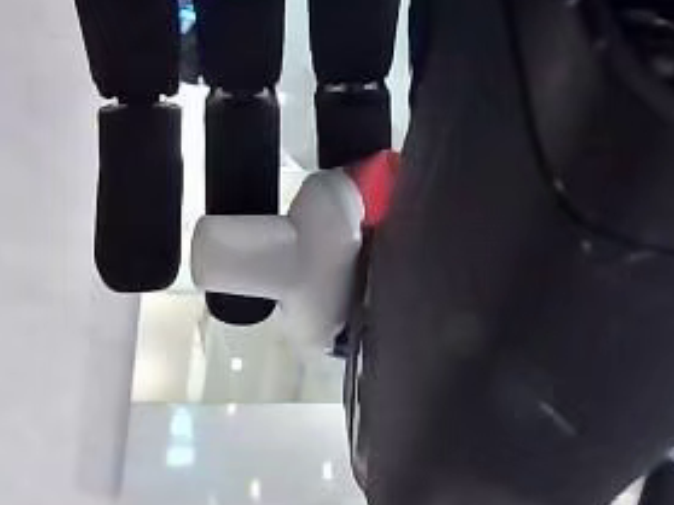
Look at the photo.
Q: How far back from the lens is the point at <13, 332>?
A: 0.616 m
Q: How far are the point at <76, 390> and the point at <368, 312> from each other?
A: 0.622 m
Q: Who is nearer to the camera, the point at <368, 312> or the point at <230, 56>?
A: the point at <368, 312>
